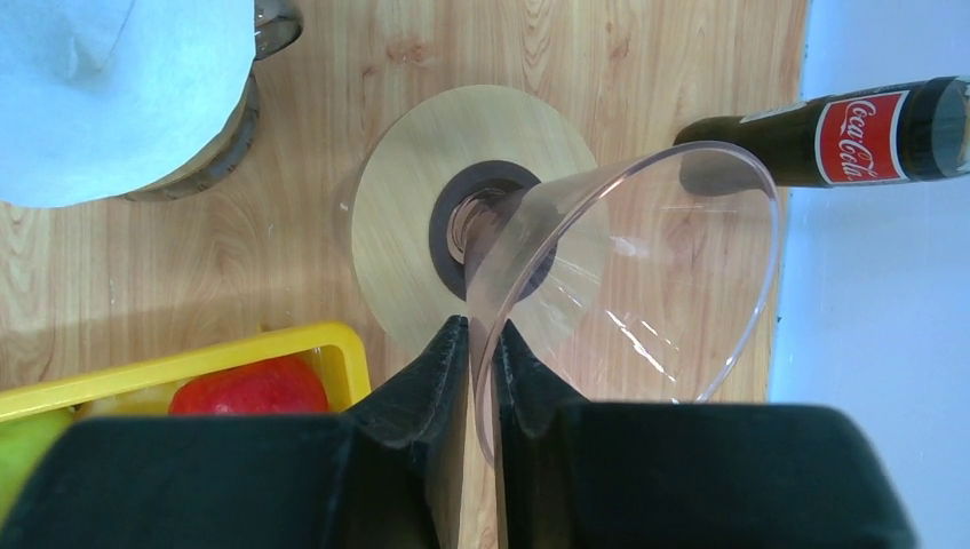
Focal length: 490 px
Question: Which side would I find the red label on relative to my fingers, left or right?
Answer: right

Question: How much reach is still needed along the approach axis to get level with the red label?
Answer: approx. 17.1 cm

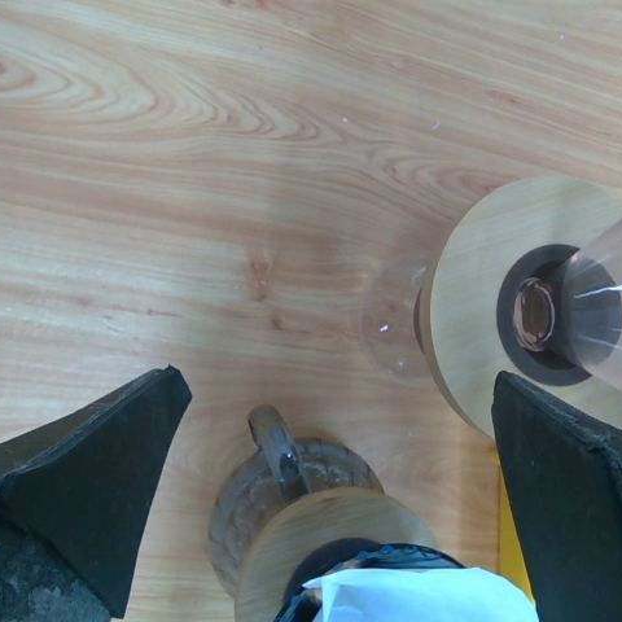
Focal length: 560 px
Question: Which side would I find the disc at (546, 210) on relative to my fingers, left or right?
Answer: right

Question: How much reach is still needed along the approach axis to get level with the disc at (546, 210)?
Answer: approx. 10.3 cm

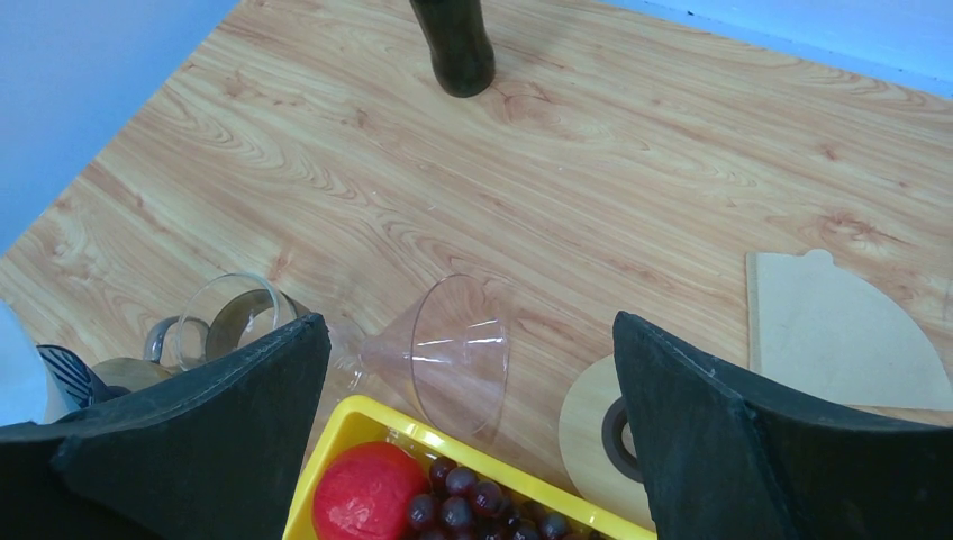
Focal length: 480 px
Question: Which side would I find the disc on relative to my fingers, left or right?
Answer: right

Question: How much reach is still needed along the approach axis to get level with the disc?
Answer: approx. 2.7 cm

